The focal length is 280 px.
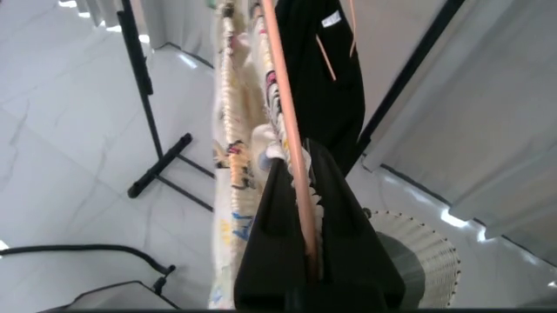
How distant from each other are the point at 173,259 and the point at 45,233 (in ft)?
1.64

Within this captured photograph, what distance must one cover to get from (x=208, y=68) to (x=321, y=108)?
1.39m

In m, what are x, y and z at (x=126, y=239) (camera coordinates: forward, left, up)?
(1.127, 0.604, -0.333)

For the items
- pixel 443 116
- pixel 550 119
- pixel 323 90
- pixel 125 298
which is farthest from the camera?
pixel 443 116

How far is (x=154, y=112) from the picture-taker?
1.51 metres

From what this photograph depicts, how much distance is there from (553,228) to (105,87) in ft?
7.67

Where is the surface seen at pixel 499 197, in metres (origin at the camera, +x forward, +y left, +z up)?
(1.279, -1.029, -0.187)

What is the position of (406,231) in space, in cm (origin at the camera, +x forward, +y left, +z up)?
(93.9, -43.6, -25.1)

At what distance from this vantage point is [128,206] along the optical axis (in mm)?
1203

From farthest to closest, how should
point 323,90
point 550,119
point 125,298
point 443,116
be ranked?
point 443,116 → point 550,119 → point 125,298 → point 323,90

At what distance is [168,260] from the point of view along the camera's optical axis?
111.4 centimetres

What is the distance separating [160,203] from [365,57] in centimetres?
112.0

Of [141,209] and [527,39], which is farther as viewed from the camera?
[141,209]

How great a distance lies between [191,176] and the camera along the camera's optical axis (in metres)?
1.34

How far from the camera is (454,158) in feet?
4.25

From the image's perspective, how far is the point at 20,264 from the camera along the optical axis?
1.00 m

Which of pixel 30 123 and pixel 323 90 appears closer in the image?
pixel 323 90

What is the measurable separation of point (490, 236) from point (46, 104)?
2.35 meters

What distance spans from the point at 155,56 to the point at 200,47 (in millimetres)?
293

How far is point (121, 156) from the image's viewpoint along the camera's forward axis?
1.33 meters

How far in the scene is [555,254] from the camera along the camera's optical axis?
1.35 metres

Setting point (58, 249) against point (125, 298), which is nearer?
point (125, 298)

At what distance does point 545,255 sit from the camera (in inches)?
54.26
